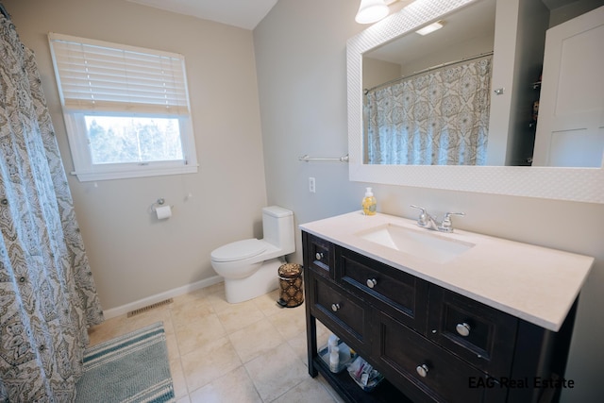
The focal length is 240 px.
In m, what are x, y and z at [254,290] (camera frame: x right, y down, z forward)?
(-0.43, 0.80, 2.20)

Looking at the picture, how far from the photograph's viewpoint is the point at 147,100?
1985 millimetres

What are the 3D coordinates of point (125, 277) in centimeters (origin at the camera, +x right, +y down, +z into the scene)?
(-150, 64, 207)

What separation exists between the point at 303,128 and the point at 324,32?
0.65 meters

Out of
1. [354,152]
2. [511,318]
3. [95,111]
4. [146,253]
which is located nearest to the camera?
[511,318]

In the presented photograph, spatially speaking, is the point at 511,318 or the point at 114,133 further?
the point at 114,133

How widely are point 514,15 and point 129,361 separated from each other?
2.64 m

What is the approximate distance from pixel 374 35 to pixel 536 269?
1256mm

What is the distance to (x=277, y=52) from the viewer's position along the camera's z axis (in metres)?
2.08

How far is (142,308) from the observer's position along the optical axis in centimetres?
216

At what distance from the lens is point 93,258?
6.35 ft

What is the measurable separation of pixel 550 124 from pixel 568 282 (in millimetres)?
536

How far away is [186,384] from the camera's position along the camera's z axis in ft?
4.61

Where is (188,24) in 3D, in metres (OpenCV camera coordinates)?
(-0.97, -1.51, 2.08)

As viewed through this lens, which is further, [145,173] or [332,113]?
[145,173]

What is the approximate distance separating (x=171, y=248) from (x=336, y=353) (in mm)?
1717

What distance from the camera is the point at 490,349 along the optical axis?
62 centimetres

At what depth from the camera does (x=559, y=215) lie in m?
0.85

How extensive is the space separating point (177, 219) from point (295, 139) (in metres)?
1.30

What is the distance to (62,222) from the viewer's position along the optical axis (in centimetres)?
166

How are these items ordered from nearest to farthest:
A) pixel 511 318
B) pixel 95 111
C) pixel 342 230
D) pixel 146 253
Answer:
pixel 511 318 → pixel 342 230 → pixel 95 111 → pixel 146 253

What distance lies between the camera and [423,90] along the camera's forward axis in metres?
1.18

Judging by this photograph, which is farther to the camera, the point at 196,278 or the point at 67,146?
the point at 196,278
